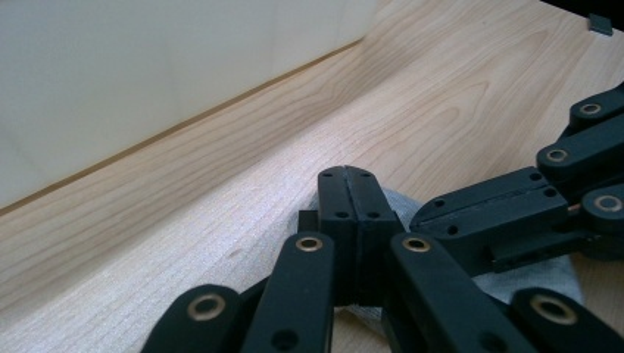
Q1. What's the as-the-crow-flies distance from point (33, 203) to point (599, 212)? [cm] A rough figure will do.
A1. 18 cm

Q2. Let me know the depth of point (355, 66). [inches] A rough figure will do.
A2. 8 in

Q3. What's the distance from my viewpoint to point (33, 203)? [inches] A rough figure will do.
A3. 5 in

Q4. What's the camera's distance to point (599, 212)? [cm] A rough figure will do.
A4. 8 cm

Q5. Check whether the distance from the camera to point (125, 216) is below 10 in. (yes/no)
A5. Yes

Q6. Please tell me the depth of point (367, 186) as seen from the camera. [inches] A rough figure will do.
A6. 4 in

